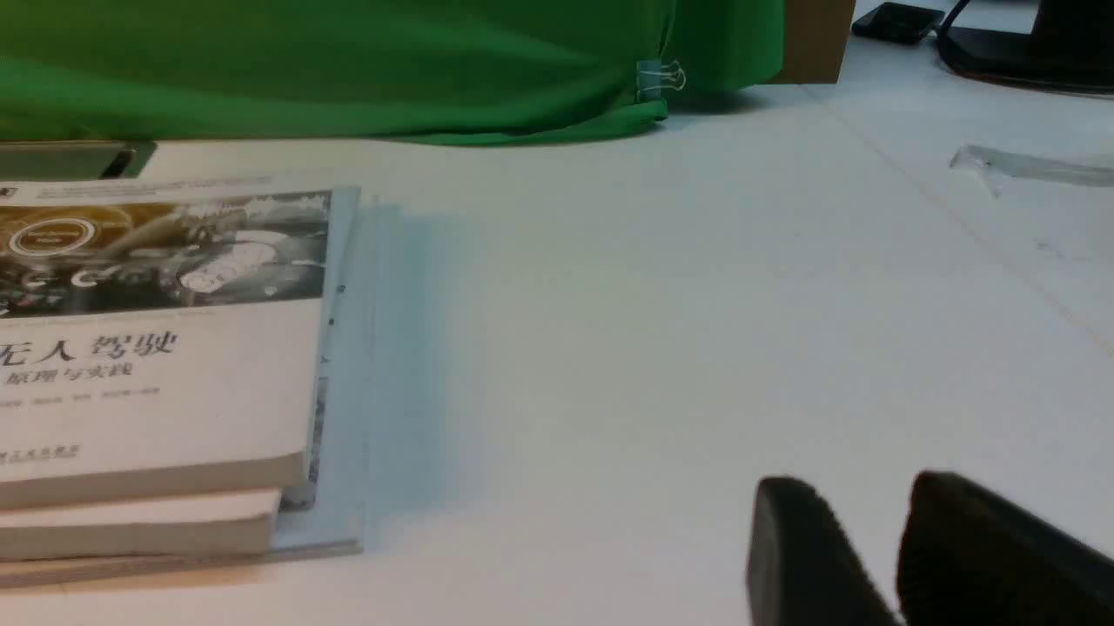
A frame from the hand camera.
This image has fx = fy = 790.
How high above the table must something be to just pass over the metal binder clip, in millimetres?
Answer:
45 millimetres
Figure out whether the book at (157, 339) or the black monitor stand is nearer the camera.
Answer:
the book
